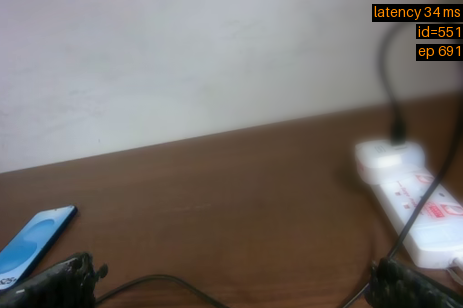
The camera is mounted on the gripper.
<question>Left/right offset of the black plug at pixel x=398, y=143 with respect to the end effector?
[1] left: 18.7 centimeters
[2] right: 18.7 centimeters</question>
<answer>2</answer>
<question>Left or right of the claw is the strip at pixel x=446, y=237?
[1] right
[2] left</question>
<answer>1</answer>
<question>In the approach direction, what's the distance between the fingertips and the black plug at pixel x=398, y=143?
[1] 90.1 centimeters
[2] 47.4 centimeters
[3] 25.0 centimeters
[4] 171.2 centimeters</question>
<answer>3</answer>
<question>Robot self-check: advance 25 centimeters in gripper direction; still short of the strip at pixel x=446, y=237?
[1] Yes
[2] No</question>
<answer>2</answer>
